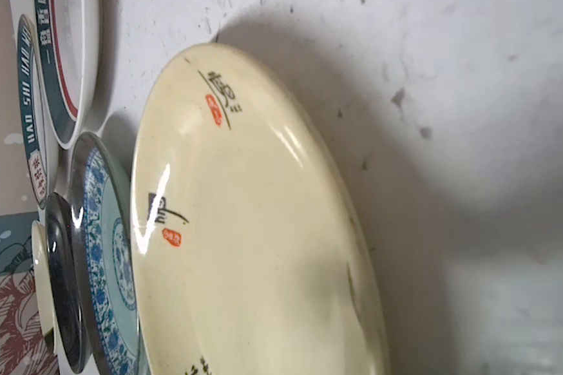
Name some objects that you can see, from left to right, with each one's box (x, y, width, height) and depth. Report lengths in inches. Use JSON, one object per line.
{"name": "cream plate", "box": [32, 221, 25, 117], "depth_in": 21.6}
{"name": "black plate", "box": [45, 193, 45, 181], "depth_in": 16.0}

